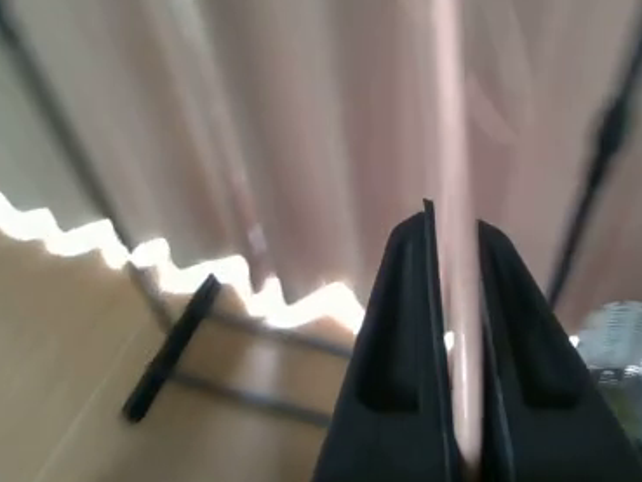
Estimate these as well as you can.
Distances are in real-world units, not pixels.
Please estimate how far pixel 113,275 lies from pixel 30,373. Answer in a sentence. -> Measured point to point, pixel 113,275 and pixel 30,373 are 27.0 centimeters apart.
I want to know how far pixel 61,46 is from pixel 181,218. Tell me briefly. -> Straight-line distance, pixel 61,46 to pixel 181,218: 37.0 centimeters.
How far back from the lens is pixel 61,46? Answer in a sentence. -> The camera's distance to pixel 61,46 comes out to 95.2 centimeters.
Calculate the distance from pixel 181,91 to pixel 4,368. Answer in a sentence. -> Measured in 3D, the distance from pixel 181,91 to pixel 4,368 is 80.1 centimeters.
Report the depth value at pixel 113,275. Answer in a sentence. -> From the lens, pixel 113,275 is about 142.0 centimeters away.
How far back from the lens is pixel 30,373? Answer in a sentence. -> Pixel 30,373 appears at a camera distance of 130.2 centimeters.
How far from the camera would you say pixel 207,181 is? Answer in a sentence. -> From the viewpoint of this photo, pixel 207,181 is 107.6 centimeters away.
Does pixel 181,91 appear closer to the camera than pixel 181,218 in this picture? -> yes
